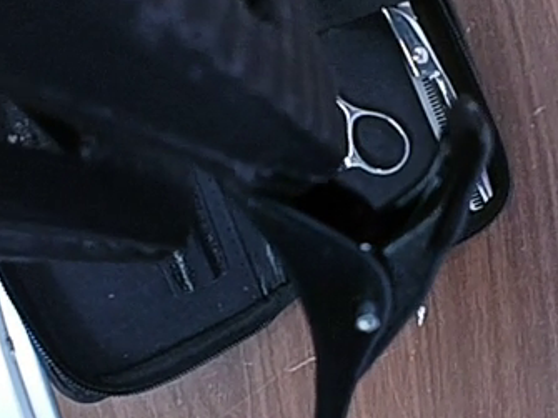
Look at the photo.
### distance camera the spot at pixel (465, 367)
approx. 10.0 inches

### What's the distance from my viewpoint to the spot at pixel (40, 405)?
approx. 10.1 inches

### Please tell me the depth of the spot at pixel (547, 348) as seen from the camera.
approx. 9.9 inches

### Is it the spot at pixel (150, 170) or the spot at pixel (552, 228) that's farther from the camera?
the spot at pixel (552, 228)

### Distance of the spot at pixel (492, 75) from camera < 6 inches?
no

### Estimate the real-world distance between the spot at pixel (492, 75) and the spot at pixel (547, 348).
approx. 5.4 inches

### Q: distance between the spot at pixel (552, 228) and the spot at pixel (150, 170)?
approx. 8.9 inches

